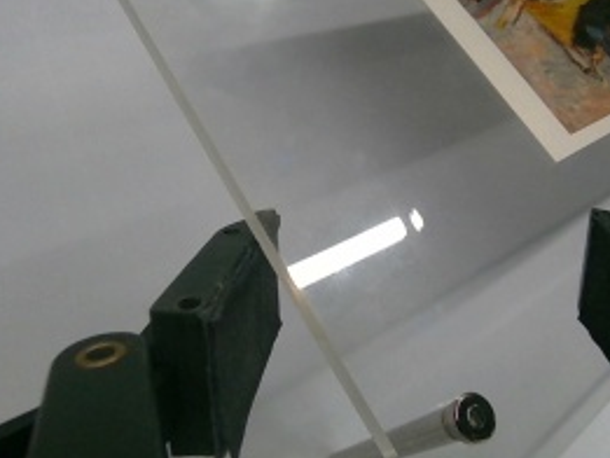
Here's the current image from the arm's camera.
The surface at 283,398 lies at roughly 5.6in from the camera.
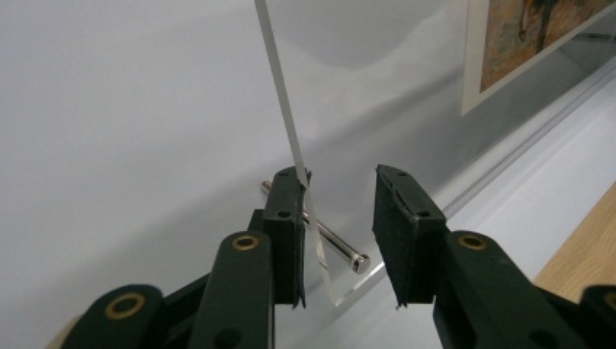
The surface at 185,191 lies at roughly 6.2in from the camera.
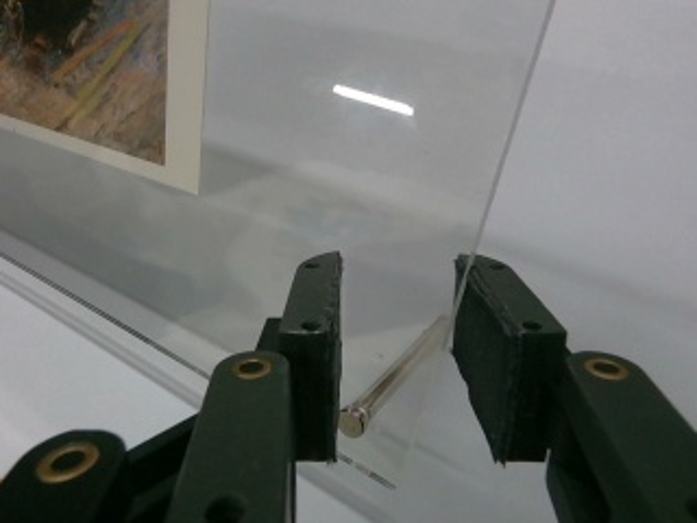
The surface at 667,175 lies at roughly 7.8in from the camera.
